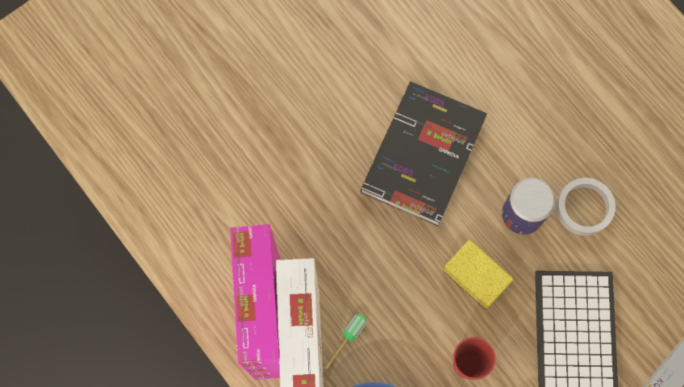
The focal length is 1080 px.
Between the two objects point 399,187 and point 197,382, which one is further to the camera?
point 197,382

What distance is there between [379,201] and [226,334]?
349 mm

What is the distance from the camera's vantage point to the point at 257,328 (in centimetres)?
152.7

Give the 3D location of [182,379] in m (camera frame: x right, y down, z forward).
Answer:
(-0.355, 0.415, 2.407)

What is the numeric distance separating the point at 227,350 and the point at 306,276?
33.3 cm

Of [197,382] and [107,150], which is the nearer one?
[107,150]

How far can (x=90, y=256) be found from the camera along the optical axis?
2477 mm

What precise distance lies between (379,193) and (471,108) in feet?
0.731

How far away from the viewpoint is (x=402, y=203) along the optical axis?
1.847 m

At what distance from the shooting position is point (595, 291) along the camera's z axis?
71.59 inches

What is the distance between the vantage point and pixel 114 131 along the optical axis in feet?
6.266

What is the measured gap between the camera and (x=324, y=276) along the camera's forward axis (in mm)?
1844

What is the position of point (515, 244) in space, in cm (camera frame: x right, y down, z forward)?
(29.8, 8.8, 185.6)

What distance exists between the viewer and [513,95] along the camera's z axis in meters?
1.924

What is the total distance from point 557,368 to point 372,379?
1.010 ft

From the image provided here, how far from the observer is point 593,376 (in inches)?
70.32
